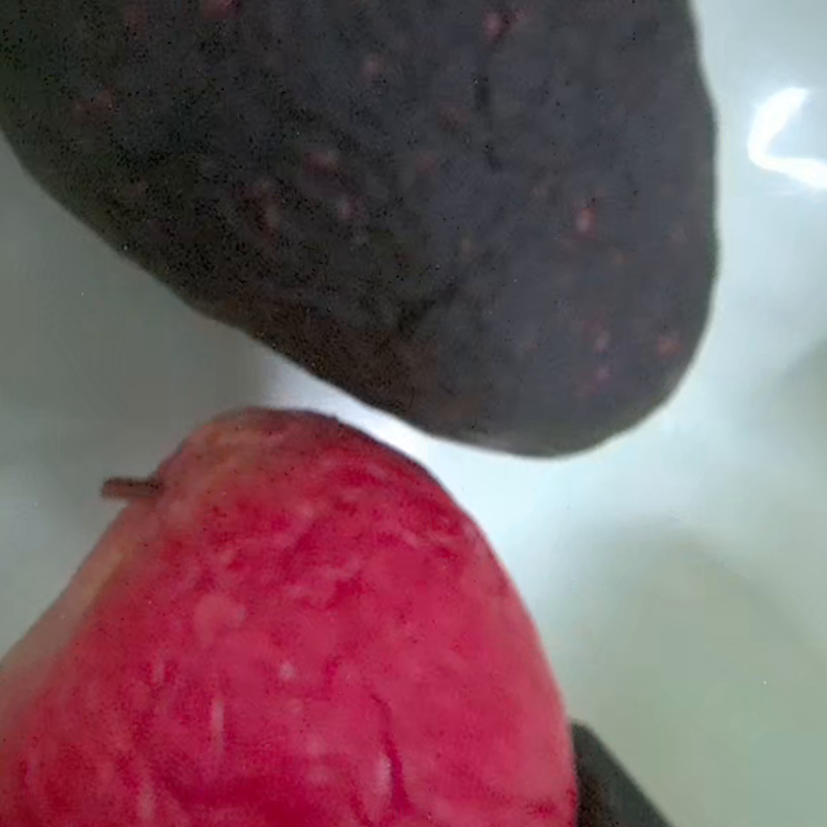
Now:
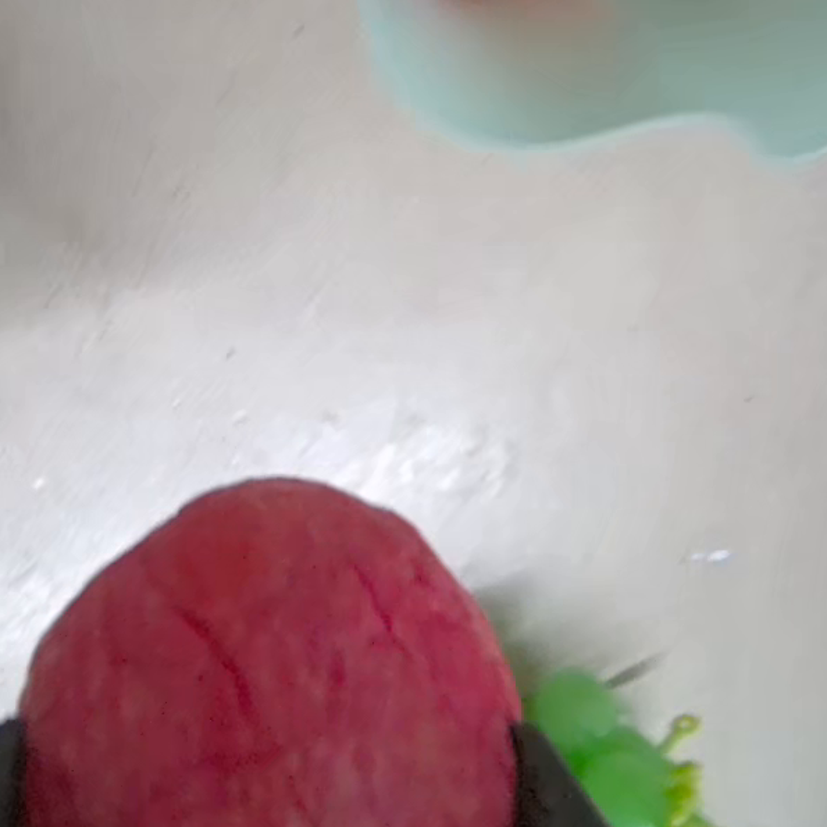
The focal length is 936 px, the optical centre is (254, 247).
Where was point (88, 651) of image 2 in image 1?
moved
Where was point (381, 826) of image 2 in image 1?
moved
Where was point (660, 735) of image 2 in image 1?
out of view
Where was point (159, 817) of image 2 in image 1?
moved
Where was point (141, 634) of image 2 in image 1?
moved
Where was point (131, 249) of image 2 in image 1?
out of view
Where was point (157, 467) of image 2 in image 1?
out of view
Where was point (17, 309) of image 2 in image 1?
out of view
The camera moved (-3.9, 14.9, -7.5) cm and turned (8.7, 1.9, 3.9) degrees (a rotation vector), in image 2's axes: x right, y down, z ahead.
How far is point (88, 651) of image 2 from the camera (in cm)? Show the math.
Match in image 1: it moved, so can't triangulate
Depth by eye ≈ 9.2 cm
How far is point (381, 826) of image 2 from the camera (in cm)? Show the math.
Match in image 1: it moved, so can't triangulate
Depth by eye ≈ 7.8 cm
